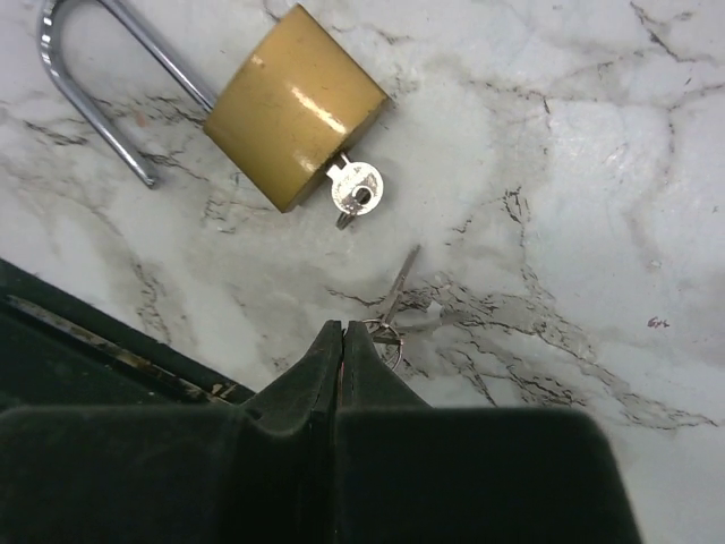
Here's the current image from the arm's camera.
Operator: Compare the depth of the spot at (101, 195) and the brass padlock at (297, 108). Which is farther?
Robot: The farther one is the spot at (101, 195).
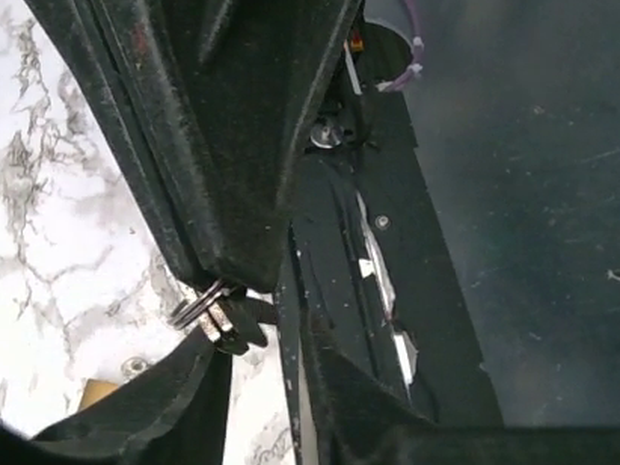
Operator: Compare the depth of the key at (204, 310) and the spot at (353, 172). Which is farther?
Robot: The farther one is the spot at (353, 172).
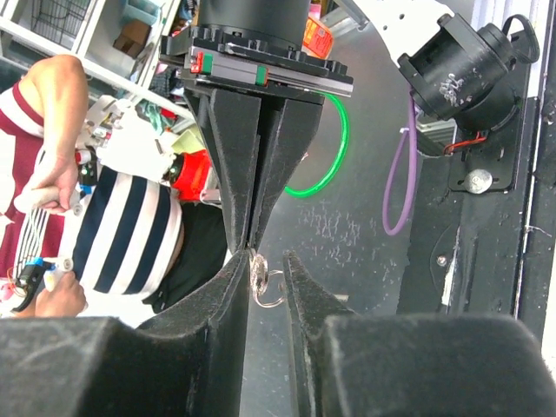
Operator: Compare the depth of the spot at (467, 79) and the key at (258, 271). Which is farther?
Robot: The farther one is the spot at (467, 79).
